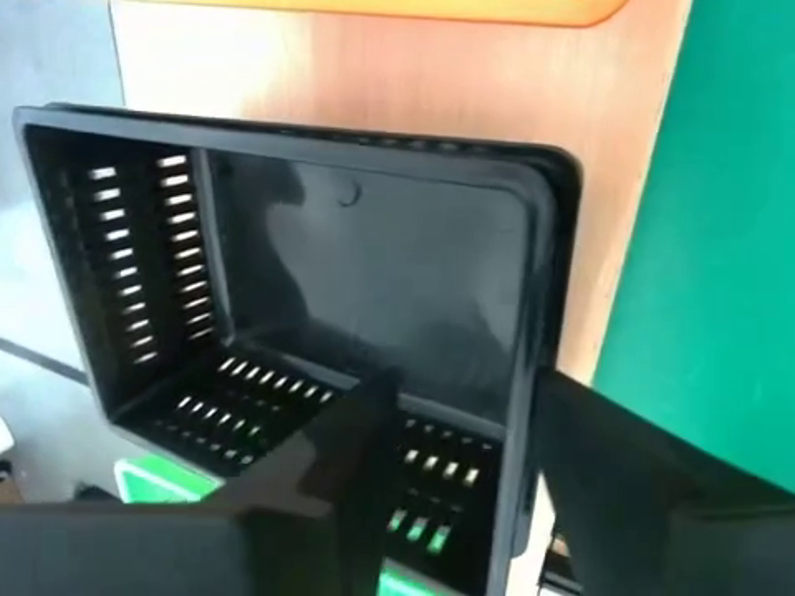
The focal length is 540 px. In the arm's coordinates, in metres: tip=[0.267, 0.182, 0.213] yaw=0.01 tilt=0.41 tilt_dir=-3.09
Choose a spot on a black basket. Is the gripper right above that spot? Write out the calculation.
Black basket: at (297, 283)
Going straight down, the gripper lands at: (595, 205)
Gap right in the image ≈ -0.097 m
Gap up in the image ≈ -0.013 m
Image right, in the arm's axes = (cos(yaw), sin(yaw)) = (cos(0.01), sin(0.01)) = (1.000, 0.010)
Image up, in the arm's axes = (-sin(yaw), cos(yaw)) = (-0.010, 1.000)
Move = gap right × image right + gap up × image up = -0.097 × (1.000, 0.010) + (-0.013) × (-0.010, 1.000) = (-0.097, -0.014) m
New position = tip + move = (0.267, 0.182) + (-0.097, -0.014) = (0.170, 0.168) m
Length of the move = √((-0.097)² + (-0.014)²) = 0.098 m
Lined up (within 0.02 m)? 0.098 ≥ 0.02, so no
